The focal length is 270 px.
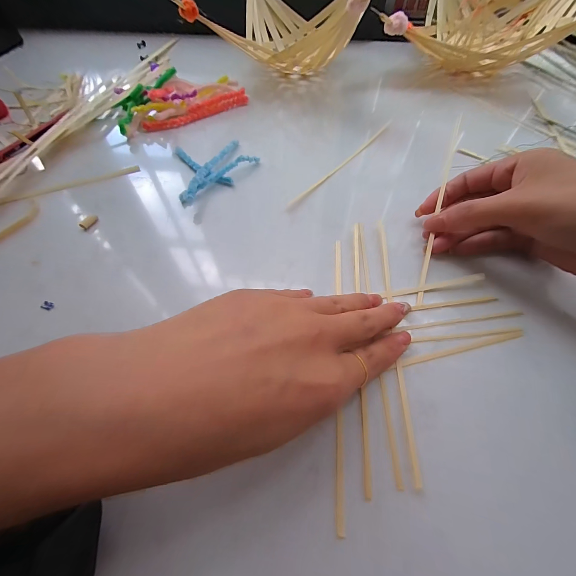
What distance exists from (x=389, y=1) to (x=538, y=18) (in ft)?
0.686

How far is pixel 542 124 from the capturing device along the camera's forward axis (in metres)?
0.291

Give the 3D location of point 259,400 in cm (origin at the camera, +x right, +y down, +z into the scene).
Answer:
(-1.0, 3.9, 9.5)

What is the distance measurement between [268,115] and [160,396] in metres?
0.395

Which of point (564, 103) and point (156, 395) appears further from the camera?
point (564, 103)

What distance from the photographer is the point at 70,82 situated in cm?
36.1

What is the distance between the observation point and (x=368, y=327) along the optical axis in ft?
0.481

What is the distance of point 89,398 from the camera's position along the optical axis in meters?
0.075

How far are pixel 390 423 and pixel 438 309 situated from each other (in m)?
0.083

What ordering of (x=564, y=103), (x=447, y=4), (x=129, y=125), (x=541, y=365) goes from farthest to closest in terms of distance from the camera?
1. (x=447, y=4)
2. (x=564, y=103)
3. (x=129, y=125)
4. (x=541, y=365)

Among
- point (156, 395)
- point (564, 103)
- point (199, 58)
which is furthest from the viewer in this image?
point (199, 58)

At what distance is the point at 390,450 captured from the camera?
138 mm

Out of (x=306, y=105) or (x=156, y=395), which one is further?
(x=306, y=105)

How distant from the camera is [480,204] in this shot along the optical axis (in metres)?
0.172

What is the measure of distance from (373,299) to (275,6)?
0.462 metres

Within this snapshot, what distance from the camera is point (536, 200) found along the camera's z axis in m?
0.153

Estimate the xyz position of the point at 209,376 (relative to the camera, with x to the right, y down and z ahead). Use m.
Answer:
(-0.026, 0.030, 0.091)

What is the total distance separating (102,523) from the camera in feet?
0.392

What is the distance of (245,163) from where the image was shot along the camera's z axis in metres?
0.261

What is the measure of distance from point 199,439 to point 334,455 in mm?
83

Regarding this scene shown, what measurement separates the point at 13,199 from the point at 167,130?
0.161m

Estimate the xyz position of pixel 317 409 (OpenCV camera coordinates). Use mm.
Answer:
(11, 46, 103)

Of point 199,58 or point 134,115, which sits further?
point 199,58
